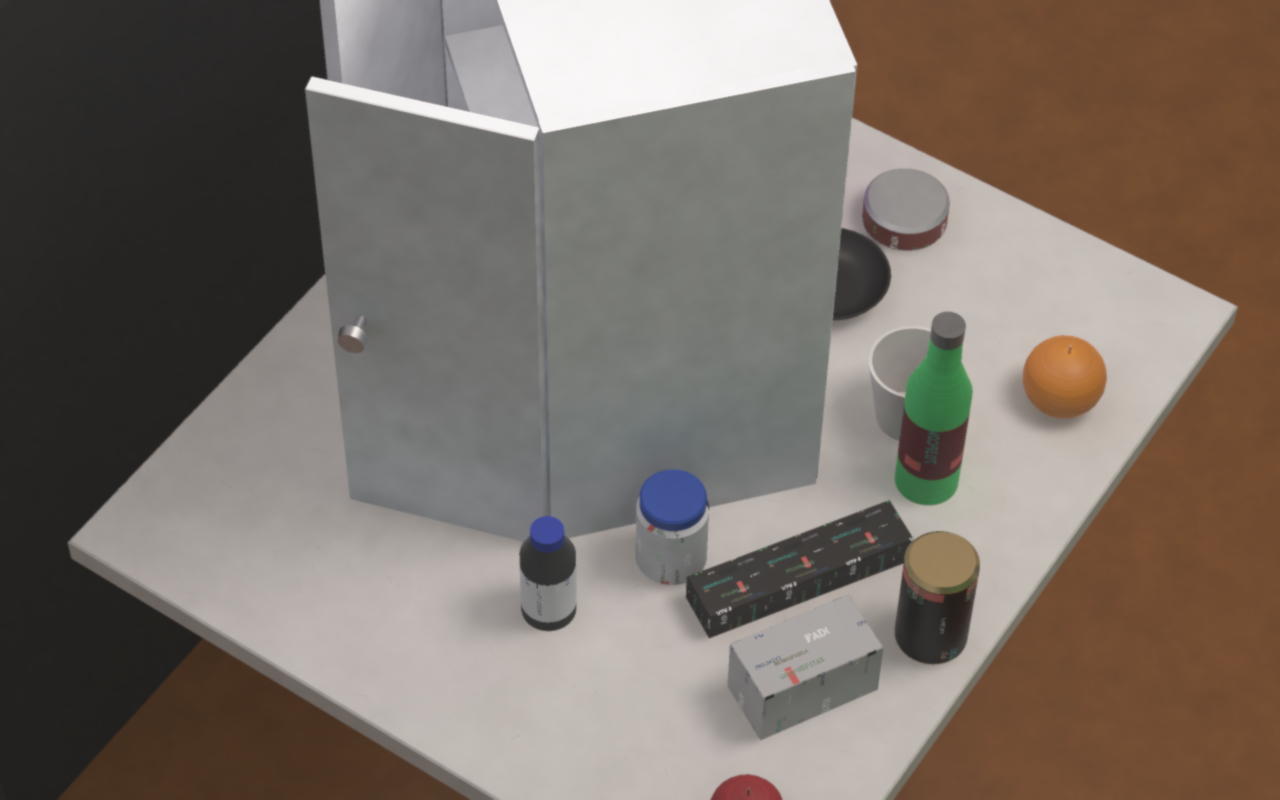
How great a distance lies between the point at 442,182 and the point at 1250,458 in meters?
1.655

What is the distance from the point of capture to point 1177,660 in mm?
3653

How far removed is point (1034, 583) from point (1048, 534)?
2.25 inches

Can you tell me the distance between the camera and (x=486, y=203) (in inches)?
97.62

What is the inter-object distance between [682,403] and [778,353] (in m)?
0.097

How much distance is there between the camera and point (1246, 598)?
370.7 cm

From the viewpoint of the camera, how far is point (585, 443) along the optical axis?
2743mm

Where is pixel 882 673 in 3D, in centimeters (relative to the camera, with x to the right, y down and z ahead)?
(21.6, 24.4, 276.7)

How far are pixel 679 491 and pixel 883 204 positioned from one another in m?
0.451

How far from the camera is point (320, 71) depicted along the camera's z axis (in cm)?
325.8

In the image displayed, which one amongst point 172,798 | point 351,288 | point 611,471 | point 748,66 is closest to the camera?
point 748,66

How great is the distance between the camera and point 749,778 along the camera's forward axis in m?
2.635

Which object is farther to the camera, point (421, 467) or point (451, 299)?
point (421, 467)

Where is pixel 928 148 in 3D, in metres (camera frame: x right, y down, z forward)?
(0.385, -0.336, 4.139)

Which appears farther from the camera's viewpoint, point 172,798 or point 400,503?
point 172,798

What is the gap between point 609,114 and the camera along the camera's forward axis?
2419 mm

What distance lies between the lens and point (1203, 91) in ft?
13.805
